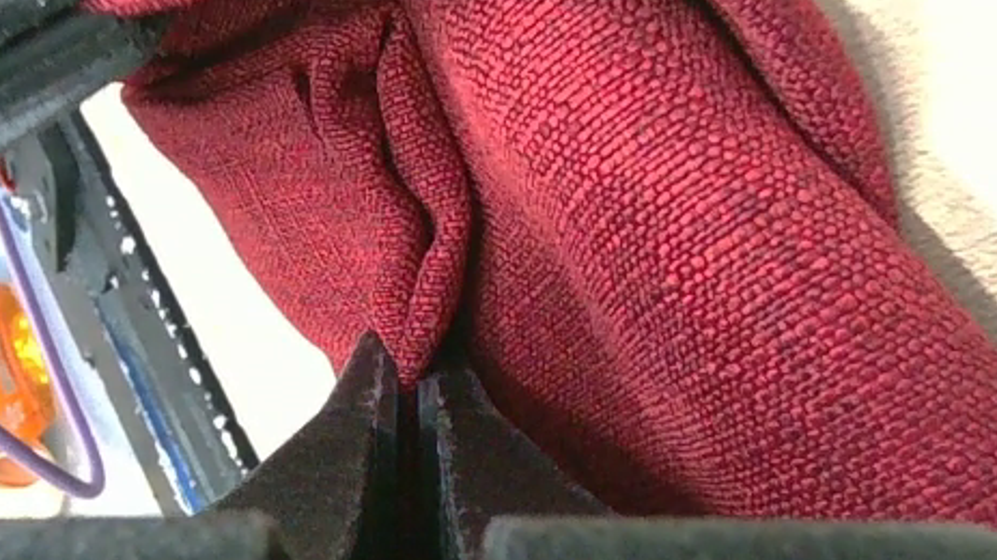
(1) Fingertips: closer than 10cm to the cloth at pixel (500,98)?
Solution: Yes
